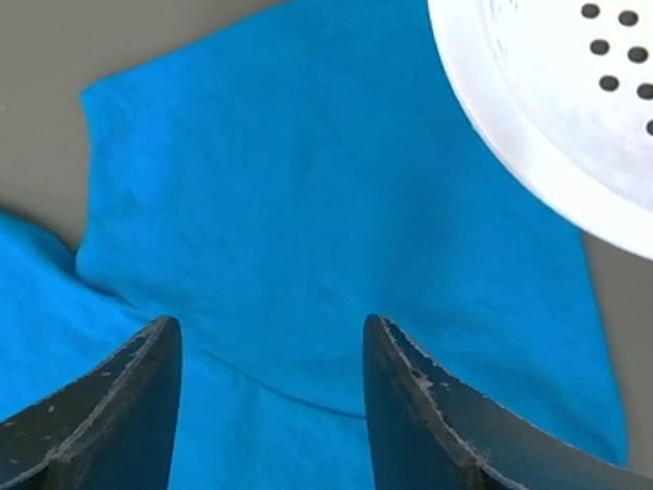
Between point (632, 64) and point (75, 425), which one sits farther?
point (632, 64)

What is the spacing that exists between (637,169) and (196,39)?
0.161m

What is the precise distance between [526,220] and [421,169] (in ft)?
0.129

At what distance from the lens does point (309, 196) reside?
0.845ft

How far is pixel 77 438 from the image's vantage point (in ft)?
0.272

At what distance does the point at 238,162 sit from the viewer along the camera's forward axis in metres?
0.263

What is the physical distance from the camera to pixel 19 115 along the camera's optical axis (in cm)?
28.2

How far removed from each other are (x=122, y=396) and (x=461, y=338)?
0.169 metres

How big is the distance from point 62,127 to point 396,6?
138 mm

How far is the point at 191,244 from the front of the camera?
268 mm

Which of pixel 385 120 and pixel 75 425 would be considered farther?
pixel 385 120

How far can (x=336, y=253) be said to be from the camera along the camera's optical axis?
25.6 cm

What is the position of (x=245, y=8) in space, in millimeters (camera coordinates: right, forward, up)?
(-30, 260, 88)

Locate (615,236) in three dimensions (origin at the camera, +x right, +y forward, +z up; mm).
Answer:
(64, 160, 2)

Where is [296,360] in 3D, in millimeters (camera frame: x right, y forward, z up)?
(-11, 262, -42)

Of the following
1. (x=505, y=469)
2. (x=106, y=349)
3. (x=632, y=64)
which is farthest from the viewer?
(x=106, y=349)

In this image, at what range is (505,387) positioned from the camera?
248mm

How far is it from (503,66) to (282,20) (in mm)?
116

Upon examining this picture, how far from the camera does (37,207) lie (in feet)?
0.929

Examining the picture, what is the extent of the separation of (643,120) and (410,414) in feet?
0.567

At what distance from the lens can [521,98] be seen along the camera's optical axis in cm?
16.8

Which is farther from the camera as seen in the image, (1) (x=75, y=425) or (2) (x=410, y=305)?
(2) (x=410, y=305)

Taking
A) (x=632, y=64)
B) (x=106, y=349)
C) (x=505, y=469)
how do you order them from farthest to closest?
(x=106, y=349) → (x=632, y=64) → (x=505, y=469)
